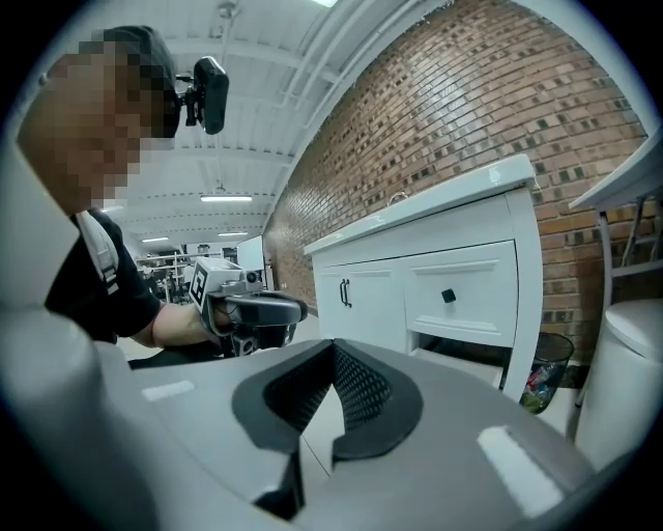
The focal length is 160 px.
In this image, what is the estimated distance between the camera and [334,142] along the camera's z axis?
57.24 inches

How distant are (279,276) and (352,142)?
340.6cm

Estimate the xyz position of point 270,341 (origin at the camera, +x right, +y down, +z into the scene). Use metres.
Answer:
(-0.096, 0.125, 0.217)

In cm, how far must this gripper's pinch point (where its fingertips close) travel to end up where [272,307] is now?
8.7

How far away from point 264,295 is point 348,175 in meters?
1.405

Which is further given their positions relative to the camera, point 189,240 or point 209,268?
point 189,240

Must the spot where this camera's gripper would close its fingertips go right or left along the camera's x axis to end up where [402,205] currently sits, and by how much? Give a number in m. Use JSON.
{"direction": "right", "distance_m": 0.191}

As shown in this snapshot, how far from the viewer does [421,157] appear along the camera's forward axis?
74.3cm

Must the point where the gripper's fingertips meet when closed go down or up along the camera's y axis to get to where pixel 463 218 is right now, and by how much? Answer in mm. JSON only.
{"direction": "up", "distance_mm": 148}

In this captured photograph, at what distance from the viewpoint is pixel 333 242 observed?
686mm

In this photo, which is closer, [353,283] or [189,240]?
[353,283]

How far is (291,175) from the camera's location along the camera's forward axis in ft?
8.725

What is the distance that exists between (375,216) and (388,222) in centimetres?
5.6

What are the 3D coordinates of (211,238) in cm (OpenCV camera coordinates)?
(-373.0, -71.0, 409.3)

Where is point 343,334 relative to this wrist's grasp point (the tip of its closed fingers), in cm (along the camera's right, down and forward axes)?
(6.1, 32.2, 64.7)

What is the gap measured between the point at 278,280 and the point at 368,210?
338.9 centimetres

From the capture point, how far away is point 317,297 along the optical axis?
3.192ft

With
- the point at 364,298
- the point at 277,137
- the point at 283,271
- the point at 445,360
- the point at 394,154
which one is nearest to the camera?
the point at 445,360

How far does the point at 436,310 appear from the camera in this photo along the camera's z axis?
1.157ft

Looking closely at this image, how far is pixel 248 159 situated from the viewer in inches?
87.79

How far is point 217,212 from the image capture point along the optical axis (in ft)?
11.827

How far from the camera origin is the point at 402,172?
870 millimetres

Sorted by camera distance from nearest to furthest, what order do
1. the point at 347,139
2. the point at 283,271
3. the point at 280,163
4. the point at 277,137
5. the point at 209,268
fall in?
the point at 209,268, the point at 347,139, the point at 277,137, the point at 280,163, the point at 283,271

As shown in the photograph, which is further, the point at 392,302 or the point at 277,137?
the point at 277,137

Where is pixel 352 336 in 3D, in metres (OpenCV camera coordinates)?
(0.093, 0.353, 0.685)

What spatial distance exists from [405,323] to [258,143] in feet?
10.242

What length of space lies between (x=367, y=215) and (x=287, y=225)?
2189 mm
